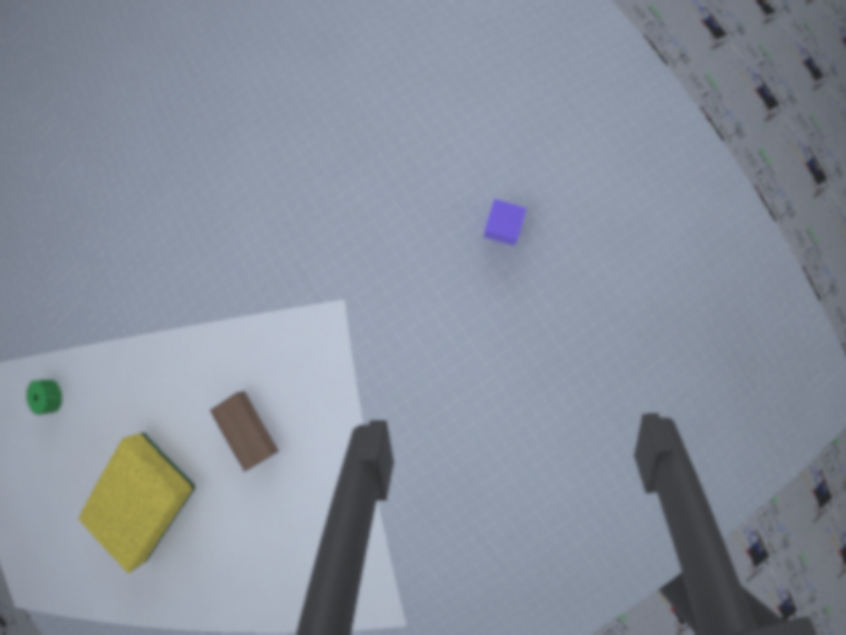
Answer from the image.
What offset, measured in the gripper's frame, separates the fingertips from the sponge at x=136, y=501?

Left: 273 millimetres; down: 159 millimetres; forward: 86 millimetres.

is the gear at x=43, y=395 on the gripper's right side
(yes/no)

No.

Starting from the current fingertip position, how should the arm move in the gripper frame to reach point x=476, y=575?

Left: 18 millimetres; down: 227 millimetres; forward: 97 millimetres.

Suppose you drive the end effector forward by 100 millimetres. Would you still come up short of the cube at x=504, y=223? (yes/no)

Yes.

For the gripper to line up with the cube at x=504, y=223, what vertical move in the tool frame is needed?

Up: 1 millimetre.

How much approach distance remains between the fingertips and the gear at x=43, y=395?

Approx. 127 millimetres.

